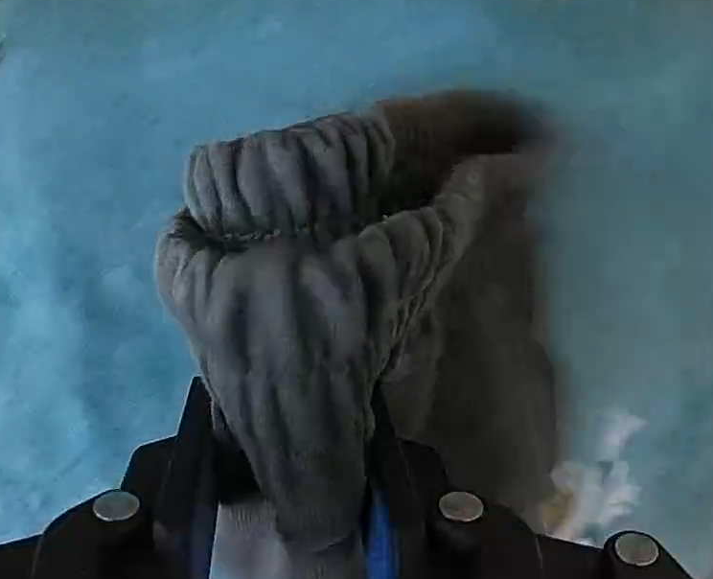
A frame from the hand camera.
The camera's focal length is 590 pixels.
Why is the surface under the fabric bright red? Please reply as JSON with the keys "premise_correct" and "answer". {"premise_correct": false, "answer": "The surface under the fabric is blue, not bright red."}
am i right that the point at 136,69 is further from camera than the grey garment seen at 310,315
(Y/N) Y.
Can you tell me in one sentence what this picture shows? A black gripper is holding a piece of gray fabric with a gathered, elastic-looking band above a blue surface.
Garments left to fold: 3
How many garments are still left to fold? There are 3 garments left to fold.
